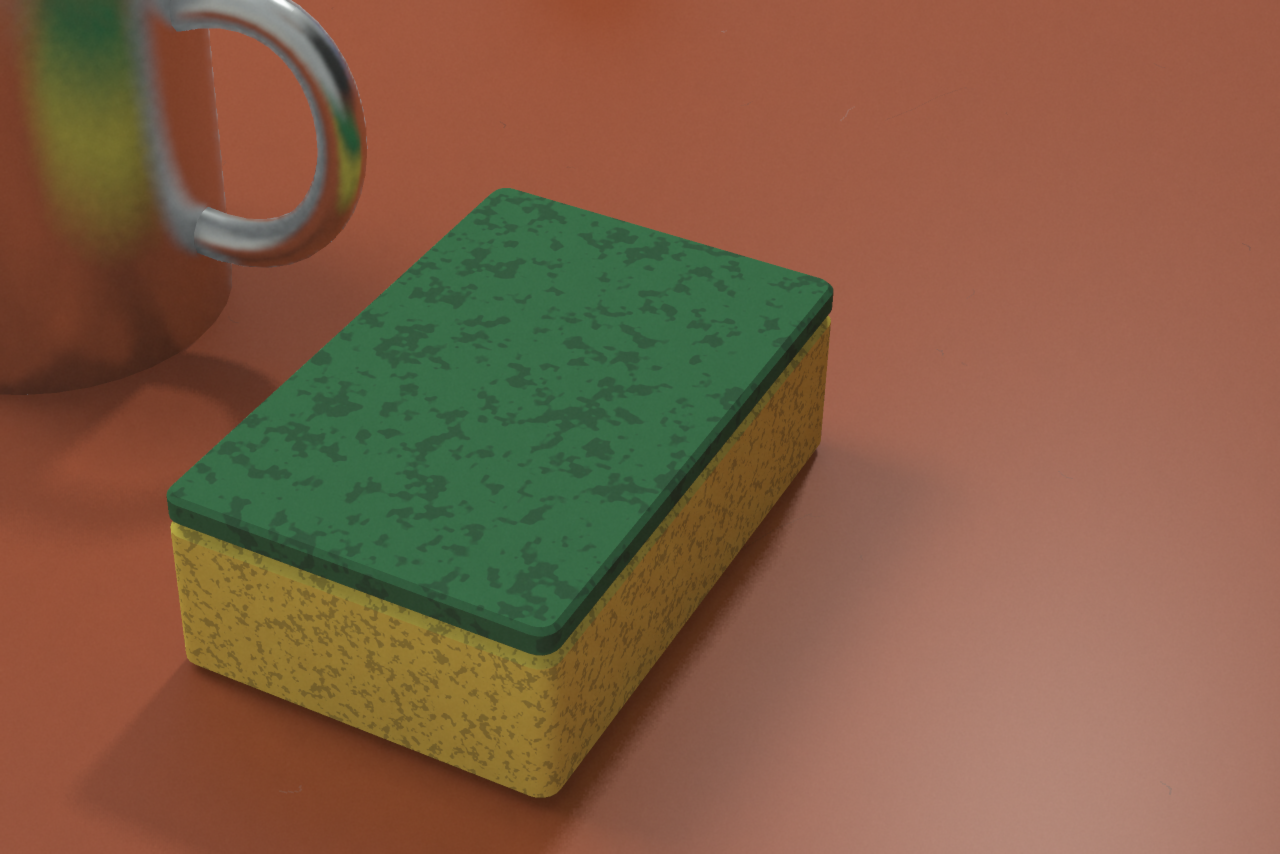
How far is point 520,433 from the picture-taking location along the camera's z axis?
41.1cm

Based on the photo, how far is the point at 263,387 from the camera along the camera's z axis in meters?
0.485

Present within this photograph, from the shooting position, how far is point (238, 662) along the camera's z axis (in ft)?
1.344

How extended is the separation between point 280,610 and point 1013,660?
130 millimetres

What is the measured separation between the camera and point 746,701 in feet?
1.360

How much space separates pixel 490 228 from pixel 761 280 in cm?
5.5

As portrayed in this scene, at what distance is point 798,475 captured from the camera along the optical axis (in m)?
0.466

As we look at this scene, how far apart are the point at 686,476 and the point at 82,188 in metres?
0.138

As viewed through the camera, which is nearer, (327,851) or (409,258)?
(327,851)

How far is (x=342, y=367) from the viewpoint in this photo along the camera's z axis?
42.5 centimetres

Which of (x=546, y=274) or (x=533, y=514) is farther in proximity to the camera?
(x=546, y=274)

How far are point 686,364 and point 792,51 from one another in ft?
0.654

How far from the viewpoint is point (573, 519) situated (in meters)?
0.392

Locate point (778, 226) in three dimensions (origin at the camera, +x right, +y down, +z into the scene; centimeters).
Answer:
(3.1, -4.5, 53.9)

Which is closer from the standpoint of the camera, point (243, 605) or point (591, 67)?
point (243, 605)

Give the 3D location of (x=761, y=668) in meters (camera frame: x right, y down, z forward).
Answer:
(0.022, 0.043, 0.421)

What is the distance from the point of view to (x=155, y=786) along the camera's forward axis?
395 mm
